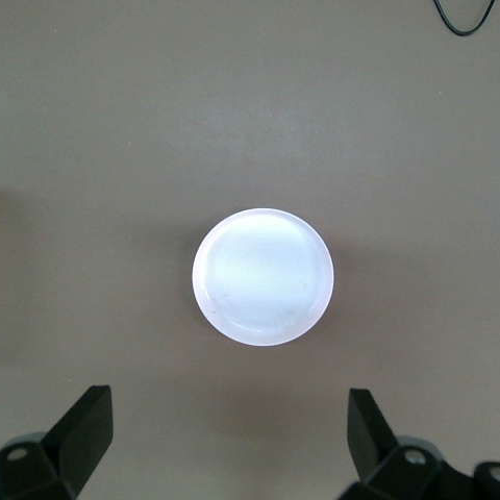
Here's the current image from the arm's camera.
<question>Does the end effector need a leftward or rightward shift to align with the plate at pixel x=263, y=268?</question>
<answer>Right.</answer>
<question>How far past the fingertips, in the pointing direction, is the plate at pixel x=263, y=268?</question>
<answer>37.8 cm.</answer>
